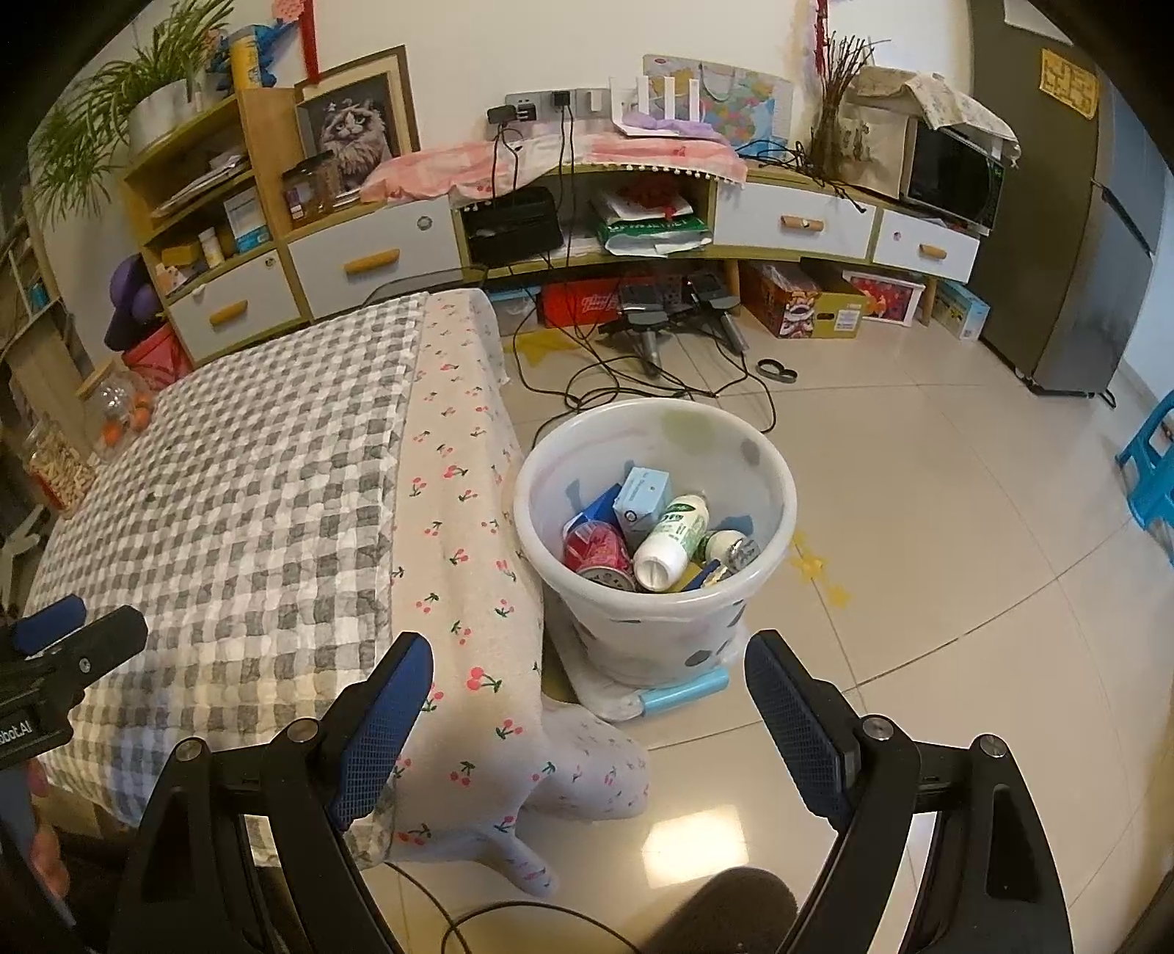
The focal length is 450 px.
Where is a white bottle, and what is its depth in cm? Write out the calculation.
Position in the image: (662, 558)
Endpoints: (653, 528), (691, 555)
Apparent size = sqrt((691 - 653)^2 + (555 - 528)^2) = 47 px
Actual size ≈ 3.4 cm
Distance from the camera = focal length * actual size / apparent size = 450 * 3.4 / 47 = 32.6 cm
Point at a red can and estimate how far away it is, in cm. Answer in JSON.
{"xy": [593, 548], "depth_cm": 34.2}
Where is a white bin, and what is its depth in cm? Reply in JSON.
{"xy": [642, 637], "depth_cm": 28.2}
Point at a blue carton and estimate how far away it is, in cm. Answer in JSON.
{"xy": [646, 494], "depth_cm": 36.6}
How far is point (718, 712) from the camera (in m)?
0.48
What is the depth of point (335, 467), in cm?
31.1
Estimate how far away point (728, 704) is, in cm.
48.7
